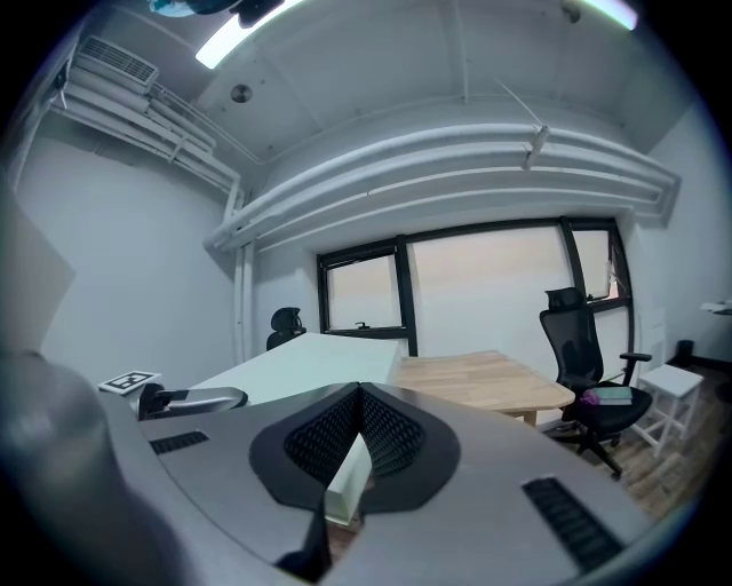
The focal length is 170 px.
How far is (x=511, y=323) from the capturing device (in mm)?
1163

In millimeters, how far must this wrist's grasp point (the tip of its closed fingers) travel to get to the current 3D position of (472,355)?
1114

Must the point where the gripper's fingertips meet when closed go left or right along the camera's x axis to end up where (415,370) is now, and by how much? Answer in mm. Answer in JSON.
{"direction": "right", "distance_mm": 275}

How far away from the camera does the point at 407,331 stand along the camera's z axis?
1399 mm

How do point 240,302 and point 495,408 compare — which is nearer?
point 495,408

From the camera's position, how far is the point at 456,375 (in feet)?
2.285

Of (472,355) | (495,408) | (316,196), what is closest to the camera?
(495,408)

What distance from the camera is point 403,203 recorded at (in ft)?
4.274

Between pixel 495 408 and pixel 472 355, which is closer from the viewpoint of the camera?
pixel 495 408

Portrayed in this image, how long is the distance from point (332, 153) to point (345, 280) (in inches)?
52.36

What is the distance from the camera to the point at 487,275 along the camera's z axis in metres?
1.262

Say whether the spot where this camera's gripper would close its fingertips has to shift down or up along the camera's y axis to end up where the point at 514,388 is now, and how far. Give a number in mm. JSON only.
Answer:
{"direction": "down", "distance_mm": 271}

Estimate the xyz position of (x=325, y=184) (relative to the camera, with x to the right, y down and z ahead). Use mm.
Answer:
(-300, -841, 1148)

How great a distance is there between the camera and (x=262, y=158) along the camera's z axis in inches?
65.57

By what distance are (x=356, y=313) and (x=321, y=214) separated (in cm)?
95.8

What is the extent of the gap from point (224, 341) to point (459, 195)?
2.647m

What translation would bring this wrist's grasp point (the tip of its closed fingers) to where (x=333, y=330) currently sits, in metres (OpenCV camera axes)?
(-0.311, 0.277, 1.580)

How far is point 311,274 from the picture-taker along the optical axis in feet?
5.476

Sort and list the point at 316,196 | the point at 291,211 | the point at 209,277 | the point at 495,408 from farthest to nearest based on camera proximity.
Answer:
the point at 209,277
the point at 291,211
the point at 316,196
the point at 495,408

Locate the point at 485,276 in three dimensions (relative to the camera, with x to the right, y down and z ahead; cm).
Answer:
(99.8, -17.2, 126.8)

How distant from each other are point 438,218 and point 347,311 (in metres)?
1.163

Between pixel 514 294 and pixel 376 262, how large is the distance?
1.238 meters

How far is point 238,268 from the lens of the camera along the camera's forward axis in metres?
1.629

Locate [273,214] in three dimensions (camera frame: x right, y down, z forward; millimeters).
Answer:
(-784, -708, 1303)

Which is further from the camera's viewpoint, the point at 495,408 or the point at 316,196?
the point at 316,196

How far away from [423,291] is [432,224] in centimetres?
56.8

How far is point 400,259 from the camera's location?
1471mm
